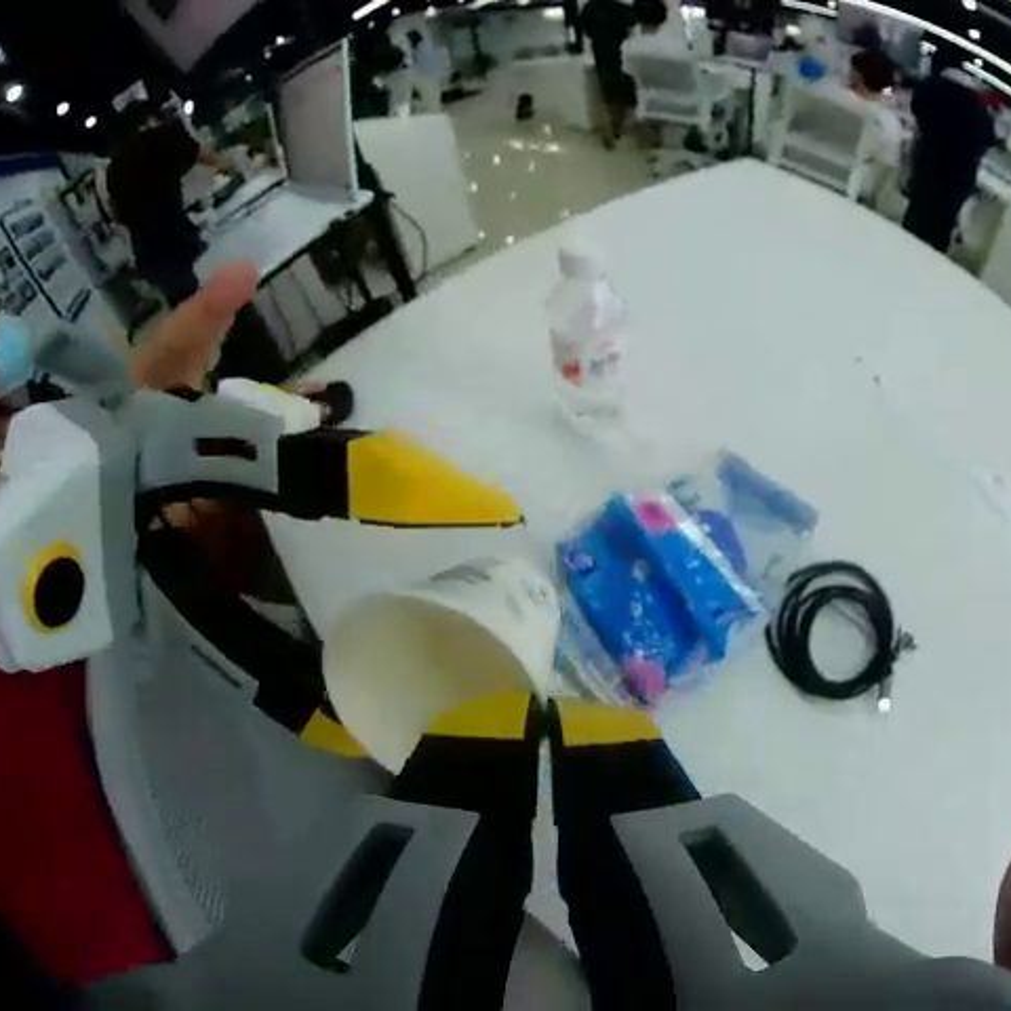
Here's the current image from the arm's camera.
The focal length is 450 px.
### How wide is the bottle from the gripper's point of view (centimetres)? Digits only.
5.4

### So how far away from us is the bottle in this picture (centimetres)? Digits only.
29.4

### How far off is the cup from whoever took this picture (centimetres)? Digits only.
11.8

